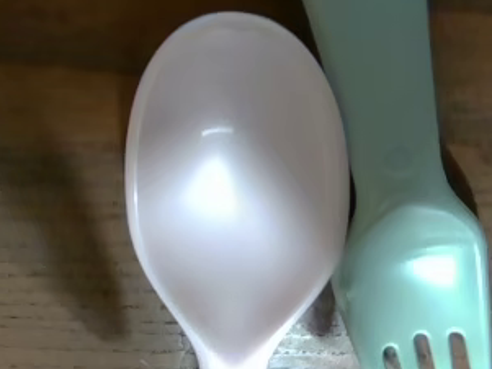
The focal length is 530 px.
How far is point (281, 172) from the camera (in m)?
0.07
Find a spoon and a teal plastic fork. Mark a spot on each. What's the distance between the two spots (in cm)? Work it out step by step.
Spoon: at (237, 155), depth ≈ 7.1 cm
Teal plastic fork: at (411, 278), depth ≈ 8.6 cm
Offset across the image ≈ 3.4 cm
Depth offset = 8.6 − 7.1 = 1.5 cm
Distance = √(offset across the image² + depth offset²) = √(3.4² + 1.5²) = 3.7 cm
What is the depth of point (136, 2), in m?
0.07
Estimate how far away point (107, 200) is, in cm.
8.7
